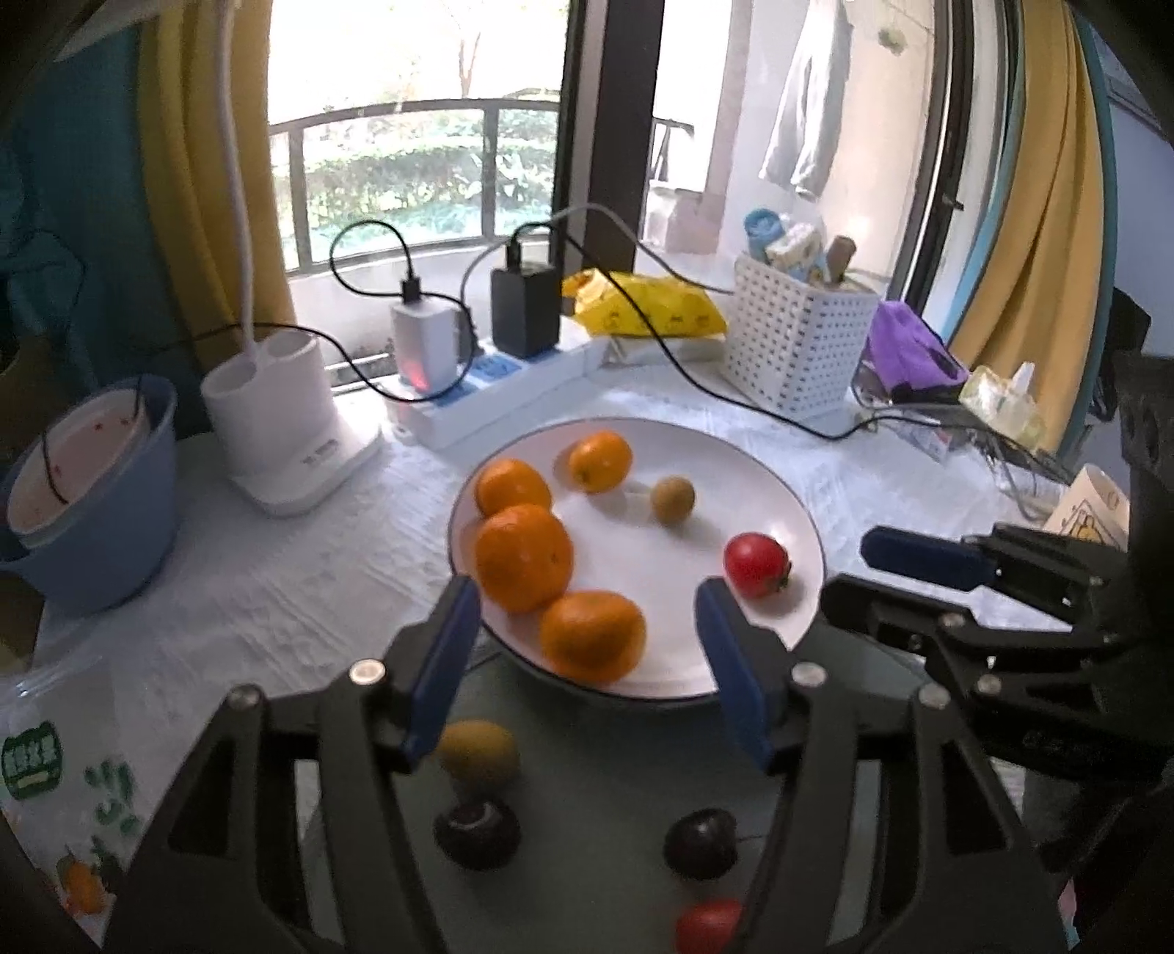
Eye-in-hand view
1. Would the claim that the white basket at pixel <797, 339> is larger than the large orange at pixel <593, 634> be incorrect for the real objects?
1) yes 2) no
2)
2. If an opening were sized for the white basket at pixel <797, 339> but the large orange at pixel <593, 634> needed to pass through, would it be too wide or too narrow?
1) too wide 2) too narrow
1)
